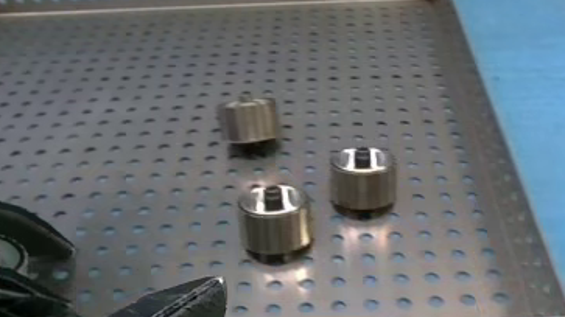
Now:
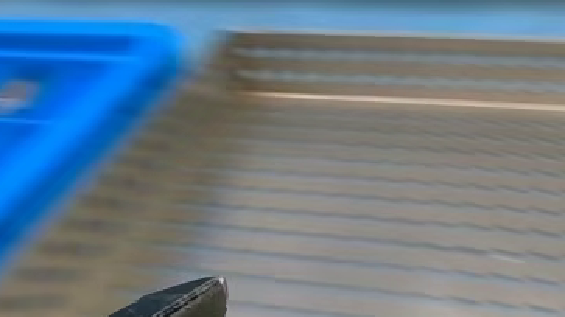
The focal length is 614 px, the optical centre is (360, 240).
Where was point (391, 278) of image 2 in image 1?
[76, 97]
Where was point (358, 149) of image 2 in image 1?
[66, 39]
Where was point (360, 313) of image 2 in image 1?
[53, 114]
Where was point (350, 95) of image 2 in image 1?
[64, 10]
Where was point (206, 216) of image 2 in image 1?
out of view
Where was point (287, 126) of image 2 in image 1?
[14, 31]
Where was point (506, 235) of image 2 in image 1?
[154, 71]
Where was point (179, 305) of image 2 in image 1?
on the gripper
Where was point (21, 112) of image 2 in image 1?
out of view
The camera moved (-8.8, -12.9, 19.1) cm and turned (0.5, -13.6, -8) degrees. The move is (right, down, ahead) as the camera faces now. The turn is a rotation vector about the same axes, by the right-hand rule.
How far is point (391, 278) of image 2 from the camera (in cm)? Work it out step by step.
Match in image 1: (76, 97)
Lens distortion: small
Corrected for the turn = (76, 97) rotated by (-0.5, 13.6, 8) degrees = (258, 87)
Parallax in y = 87 - 278 = -191 px
Pixels from centre = 87 - 240 = -153 px
Depth = (focal length * move down - pixels from centre * move ahead) / parallax = (614 * (-12.9) - (-153) * 19.1) / (-191) = (-7920.6 - (-2922.3)) / (-191) = -4998.3 / (-191) = 26.2 cm
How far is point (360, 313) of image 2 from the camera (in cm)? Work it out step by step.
Match in image 1: (53, 114)
Lens distortion: small
Corrected for the turn = (53, 114) rotated by (-0.5, 13.6, 8) degrees = (236, 101)
Parallax in y = 101 - 313 = -212 px
Pixels from centre = 101 - 240 = -139 px
Depth = (focal length * move down - pixels from centre * move ahead) / parallax = (614 * (-12.9) - (-139) * 19.1) / (-212) = (-7920.6 - (-2654.9)) / (-212) = -5265.7 / (-212) = 24.8 cm
